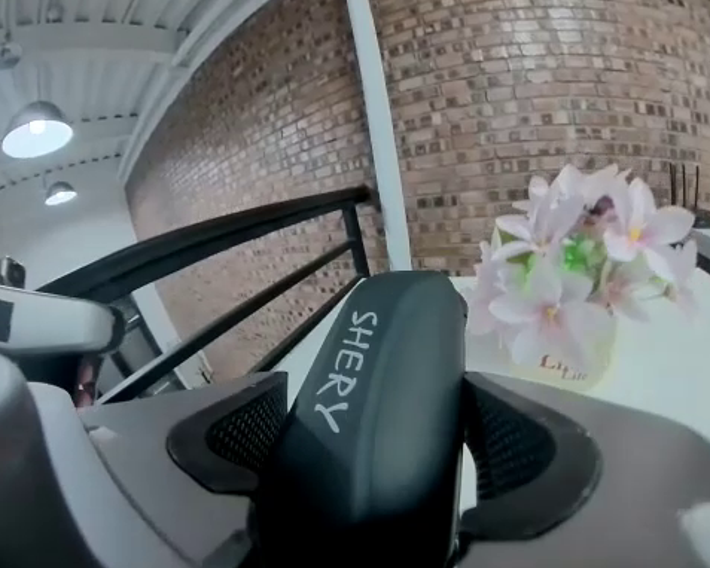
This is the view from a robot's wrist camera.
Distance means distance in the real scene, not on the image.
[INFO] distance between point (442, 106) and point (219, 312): 116 inches.
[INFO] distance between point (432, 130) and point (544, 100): 19 inches.
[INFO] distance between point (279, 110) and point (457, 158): 42 inches.
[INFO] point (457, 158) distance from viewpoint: 32 inches.
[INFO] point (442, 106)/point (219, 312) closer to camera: Point (442, 106).
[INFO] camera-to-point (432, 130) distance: 31 inches.
